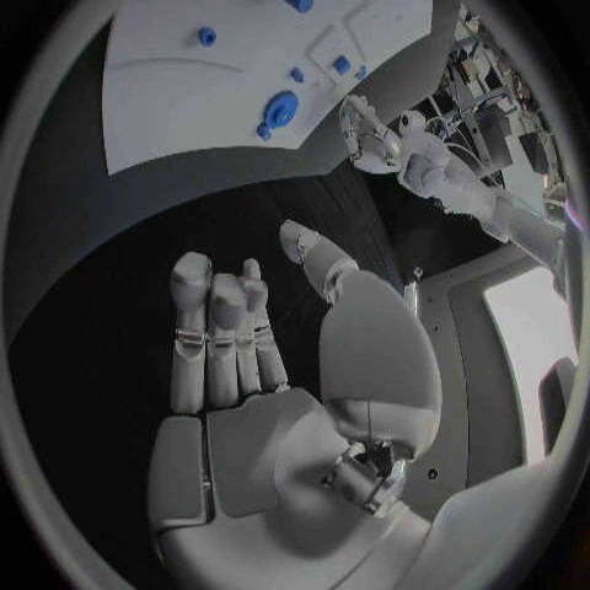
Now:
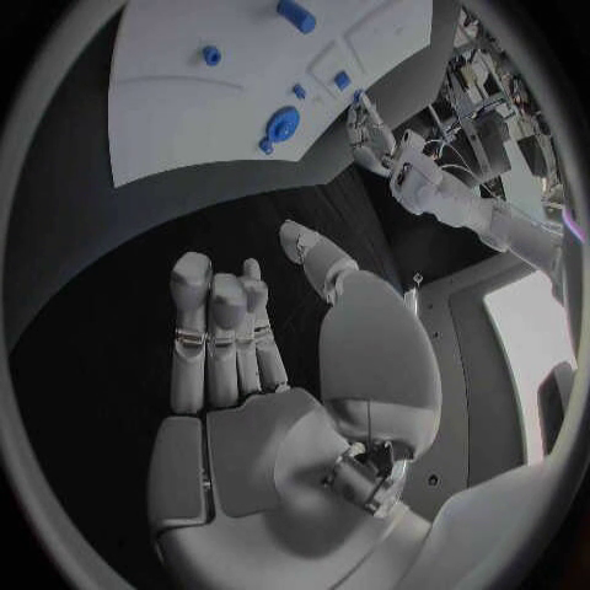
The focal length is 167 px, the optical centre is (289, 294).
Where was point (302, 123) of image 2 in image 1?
[301, 109]
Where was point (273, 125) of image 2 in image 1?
[271, 111]
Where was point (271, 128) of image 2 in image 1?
[268, 113]
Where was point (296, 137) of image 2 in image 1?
[295, 123]
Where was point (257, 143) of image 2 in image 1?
[254, 128]
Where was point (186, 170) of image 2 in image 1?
[182, 156]
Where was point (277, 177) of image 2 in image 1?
[275, 166]
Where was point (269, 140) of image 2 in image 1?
[267, 126]
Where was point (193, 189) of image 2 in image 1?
[190, 177]
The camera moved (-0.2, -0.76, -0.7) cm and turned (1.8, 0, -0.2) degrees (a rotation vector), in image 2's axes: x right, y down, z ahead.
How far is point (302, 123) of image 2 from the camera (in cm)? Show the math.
In image 1: (301, 109)
Lens distortion: too large to triangulate
Depth ≈ 24.9 cm
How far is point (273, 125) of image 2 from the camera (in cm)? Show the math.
In image 1: (271, 111)
Lens distortion: too large to triangulate
Depth ≈ 20.2 cm
